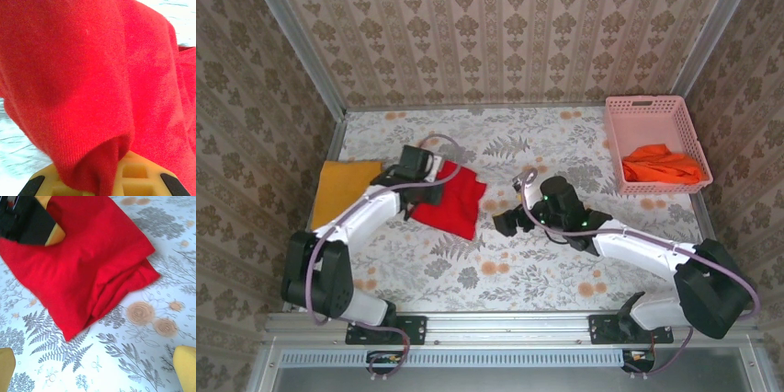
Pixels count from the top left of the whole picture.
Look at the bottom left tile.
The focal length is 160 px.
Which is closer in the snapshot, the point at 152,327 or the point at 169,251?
the point at 152,327

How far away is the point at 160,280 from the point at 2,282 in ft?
1.192

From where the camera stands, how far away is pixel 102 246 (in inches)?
9.42

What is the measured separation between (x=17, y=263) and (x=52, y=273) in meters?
0.055

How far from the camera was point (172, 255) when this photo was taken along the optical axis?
29.5cm

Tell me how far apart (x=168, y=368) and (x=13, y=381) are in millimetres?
233

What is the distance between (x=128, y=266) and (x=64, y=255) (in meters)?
0.102

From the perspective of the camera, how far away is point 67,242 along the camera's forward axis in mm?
236

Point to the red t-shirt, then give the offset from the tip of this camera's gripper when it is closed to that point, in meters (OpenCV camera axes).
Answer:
[83,265], offset (-0.020, -0.077, 0.141)

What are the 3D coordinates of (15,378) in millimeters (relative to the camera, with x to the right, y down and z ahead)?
(-132, 135, 248)

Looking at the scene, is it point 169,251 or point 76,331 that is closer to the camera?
point 76,331

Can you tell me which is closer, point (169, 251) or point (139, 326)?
point (139, 326)

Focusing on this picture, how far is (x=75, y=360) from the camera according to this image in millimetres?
239

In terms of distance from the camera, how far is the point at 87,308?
0.251 m

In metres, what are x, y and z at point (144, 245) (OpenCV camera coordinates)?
(0.075, -0.078, 0.258)

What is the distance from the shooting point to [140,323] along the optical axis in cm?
24.4

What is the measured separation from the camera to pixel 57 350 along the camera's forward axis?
0.256 metres

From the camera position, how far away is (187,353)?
0.274 ft
